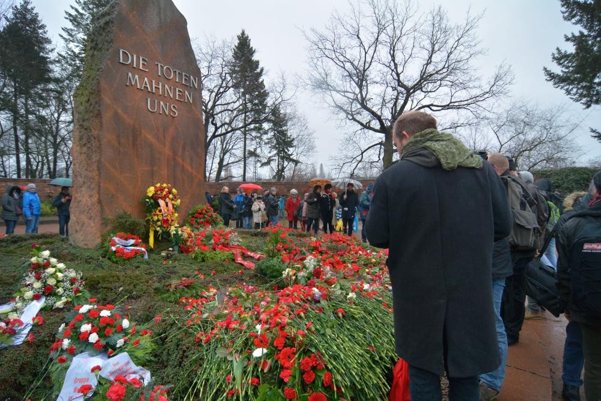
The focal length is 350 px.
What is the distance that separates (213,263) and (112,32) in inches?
145

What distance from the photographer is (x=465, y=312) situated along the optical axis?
5.30 feet

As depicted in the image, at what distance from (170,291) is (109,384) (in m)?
1.37

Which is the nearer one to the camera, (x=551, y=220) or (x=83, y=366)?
(x=83, y=366)

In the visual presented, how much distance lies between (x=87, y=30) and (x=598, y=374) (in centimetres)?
2992

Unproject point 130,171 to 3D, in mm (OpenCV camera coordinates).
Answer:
(-2570, -446, 5328)

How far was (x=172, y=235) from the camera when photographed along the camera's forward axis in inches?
220

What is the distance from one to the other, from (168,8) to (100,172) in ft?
10.5

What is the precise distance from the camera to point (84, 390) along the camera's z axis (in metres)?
1.97

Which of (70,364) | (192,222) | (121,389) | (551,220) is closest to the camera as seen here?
(121,389)

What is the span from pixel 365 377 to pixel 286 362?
0.51m

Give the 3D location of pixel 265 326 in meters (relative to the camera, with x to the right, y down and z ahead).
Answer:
(-0.24, 0.85, 2.39)

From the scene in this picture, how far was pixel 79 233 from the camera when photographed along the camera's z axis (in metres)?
4.94

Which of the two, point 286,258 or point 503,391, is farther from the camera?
point 286,258

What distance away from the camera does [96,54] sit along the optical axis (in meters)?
5.18

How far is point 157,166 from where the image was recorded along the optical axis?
5789 mm

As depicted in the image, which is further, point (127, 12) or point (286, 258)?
point (127, 12)

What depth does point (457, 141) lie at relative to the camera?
1778 mm

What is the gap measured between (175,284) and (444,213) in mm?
2813

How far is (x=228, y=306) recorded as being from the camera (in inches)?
114

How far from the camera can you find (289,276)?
3695 millimetres

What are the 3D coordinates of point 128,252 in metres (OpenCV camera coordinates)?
(-2.29, 0.69, 4.68)

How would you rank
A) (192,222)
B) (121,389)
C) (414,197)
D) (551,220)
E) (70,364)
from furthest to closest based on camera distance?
(192,222) > (551,220) > (70,364) > (121,389) > (414,197)
